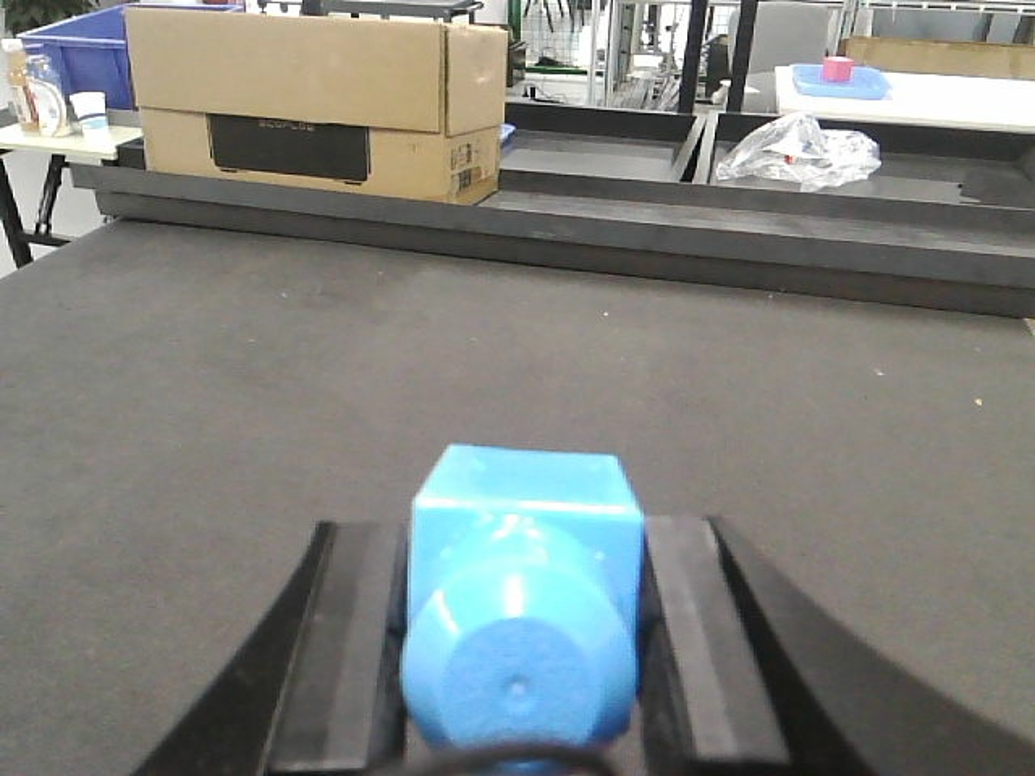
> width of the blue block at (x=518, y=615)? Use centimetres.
Probably around 2.9 centimetres.
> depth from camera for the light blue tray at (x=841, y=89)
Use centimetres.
Maybe 216.7 centimetres.
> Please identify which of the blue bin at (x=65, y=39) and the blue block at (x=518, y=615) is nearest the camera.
The blue block, it seems.
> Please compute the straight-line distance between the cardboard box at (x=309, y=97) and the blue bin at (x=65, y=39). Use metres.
Looks like 1.012 metres.
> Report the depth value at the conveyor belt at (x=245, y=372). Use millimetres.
Somewhere near 850 millimetres.
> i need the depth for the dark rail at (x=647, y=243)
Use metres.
Depth: 1.027 metres.
